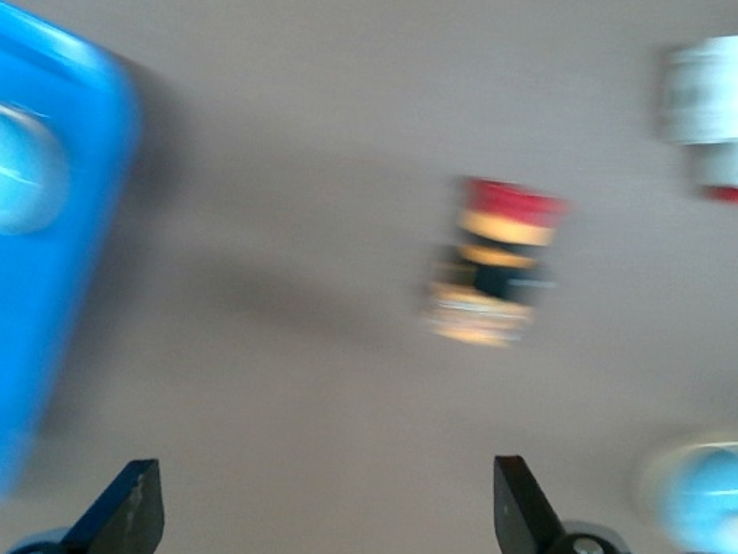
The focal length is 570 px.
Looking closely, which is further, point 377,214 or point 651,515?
point 651,515

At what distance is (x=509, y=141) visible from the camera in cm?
28.0

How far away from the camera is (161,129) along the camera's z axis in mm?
285

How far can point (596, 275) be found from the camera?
0.293 m

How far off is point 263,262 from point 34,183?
0.119 meters

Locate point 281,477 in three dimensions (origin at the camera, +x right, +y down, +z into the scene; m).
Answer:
(-0.050, 0.114, 0.325)

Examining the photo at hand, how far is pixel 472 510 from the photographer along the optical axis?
325 millimetres

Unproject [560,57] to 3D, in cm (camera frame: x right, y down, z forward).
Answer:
(9.3, -10.6, 27.1)

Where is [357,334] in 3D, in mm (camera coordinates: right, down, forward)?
(-6, 30, 305)

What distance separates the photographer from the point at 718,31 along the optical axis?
26.5 centimetres

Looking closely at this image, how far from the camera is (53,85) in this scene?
279mm

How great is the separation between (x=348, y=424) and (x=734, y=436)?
0.211 metres

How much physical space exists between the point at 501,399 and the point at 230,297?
6.19 inches

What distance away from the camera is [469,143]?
0.281 metres

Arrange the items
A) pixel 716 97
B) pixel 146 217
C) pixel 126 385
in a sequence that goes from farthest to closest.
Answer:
pixel 126 385 > pixel 146 217 > pixel 716 97

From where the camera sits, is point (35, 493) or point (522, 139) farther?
point (35, 493)

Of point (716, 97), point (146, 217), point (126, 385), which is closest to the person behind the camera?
point (716, 97)

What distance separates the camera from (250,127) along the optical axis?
28.3 centimetres

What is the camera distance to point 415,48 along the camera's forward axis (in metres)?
0.272

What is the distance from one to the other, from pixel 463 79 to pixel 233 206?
0.436 feet

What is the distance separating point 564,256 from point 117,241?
0.235m

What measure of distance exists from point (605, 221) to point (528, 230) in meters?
0.047

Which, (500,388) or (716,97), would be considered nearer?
(716,97)
